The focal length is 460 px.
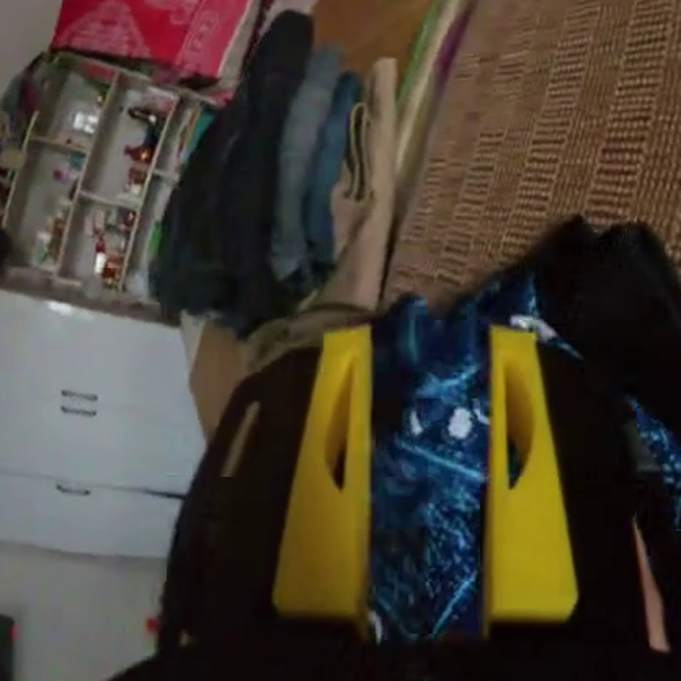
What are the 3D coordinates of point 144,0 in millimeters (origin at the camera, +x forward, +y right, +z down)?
(2257, -1266, -1980)

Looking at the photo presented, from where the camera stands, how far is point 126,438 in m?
2.793

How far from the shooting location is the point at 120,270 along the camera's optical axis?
3.061 metres

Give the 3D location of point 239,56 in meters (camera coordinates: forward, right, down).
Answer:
(2.422, -0.650, -1.633)

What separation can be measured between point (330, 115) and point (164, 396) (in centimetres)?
260.0

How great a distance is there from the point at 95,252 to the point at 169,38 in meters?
1.484

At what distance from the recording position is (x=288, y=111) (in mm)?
482

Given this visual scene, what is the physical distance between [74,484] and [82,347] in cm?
93.6

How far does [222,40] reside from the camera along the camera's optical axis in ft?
7.822

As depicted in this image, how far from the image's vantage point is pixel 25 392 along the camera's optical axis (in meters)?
2.486

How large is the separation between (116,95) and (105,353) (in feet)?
5.549

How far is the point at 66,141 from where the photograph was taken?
2760 millimetres

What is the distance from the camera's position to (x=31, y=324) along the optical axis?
2.404m

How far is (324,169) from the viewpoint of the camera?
48.2cm

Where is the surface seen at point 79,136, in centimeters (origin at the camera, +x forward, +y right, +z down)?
(281.4, -185.2, -136.3)

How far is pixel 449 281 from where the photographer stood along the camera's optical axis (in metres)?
0.438

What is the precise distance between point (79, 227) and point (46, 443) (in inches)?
55.89

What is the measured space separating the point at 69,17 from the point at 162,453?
9.138ft
